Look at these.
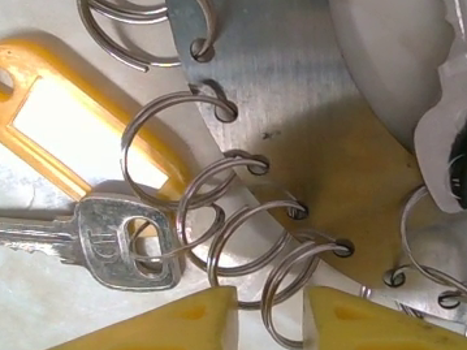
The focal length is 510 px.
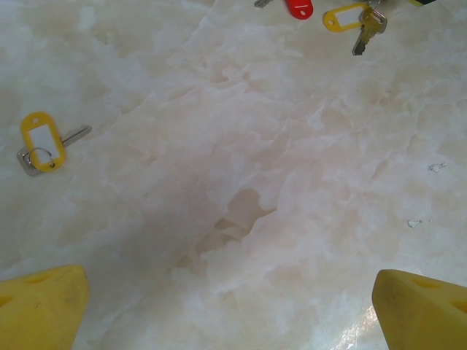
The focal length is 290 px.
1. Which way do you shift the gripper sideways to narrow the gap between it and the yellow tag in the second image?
right
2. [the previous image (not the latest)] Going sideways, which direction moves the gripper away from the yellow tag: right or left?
right
